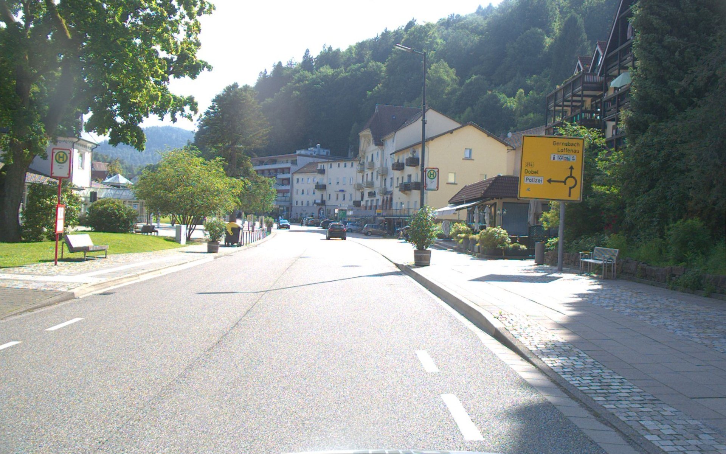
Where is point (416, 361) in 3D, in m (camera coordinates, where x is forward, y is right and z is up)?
(6.90, 0.54, -1.49)

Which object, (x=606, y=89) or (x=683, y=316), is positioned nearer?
(x=683, y=316)

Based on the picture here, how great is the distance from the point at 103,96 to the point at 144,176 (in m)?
7.95

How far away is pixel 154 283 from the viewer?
50.9 ft

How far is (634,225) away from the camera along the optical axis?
20.4m

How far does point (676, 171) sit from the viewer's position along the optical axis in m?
18.0

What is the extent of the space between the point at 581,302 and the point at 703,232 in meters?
6.23

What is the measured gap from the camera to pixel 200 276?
17.7 m

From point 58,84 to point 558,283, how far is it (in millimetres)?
24620

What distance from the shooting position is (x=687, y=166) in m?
14.4

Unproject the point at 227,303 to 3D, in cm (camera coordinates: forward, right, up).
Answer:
(1176, -272, -147)

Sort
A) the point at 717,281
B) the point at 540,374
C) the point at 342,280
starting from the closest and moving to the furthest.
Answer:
the point at 540,374
the point at 717,281
the point at 342,280

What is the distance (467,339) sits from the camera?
8.24 meters

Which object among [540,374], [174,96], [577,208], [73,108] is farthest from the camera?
[174,96]

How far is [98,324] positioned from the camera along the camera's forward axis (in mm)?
9308

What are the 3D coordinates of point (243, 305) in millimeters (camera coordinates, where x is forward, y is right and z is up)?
(11303, -2323, -1443)

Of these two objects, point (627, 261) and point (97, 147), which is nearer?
point (627, 261)

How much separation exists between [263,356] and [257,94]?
7091 cm

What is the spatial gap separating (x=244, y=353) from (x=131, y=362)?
1274 millimetres

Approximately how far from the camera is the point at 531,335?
26.6 ft

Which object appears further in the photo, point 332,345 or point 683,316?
point 683,316

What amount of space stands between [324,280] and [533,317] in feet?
27.0

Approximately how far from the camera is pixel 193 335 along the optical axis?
27.0 feet
